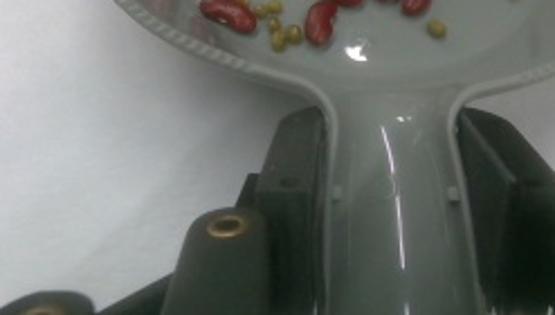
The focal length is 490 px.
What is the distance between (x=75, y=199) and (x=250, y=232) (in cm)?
8.6

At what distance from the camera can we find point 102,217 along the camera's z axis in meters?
0.137

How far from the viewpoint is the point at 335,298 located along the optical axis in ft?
0.258

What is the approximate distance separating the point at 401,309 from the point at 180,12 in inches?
4.01

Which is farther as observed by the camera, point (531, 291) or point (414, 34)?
point (414, 34)

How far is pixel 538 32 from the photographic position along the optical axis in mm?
133

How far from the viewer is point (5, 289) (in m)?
0.130

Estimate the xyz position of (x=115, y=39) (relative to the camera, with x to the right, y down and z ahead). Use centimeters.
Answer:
(-5.1, -3.8, 16.2)

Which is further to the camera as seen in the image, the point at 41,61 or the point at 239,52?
the point at 41,61

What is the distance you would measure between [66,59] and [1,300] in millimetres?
71

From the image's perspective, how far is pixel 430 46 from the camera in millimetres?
135

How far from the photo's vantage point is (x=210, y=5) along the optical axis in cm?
13.7

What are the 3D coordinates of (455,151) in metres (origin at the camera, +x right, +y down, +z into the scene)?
(0.033, -0.001, 0.086)

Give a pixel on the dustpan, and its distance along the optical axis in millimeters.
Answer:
[396,219], 82 millimeters

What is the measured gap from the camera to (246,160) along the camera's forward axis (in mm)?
143

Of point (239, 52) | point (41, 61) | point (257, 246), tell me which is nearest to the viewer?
point (257, 246)

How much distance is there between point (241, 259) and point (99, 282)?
7.8cm

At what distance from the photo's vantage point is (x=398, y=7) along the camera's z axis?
0.464 feet
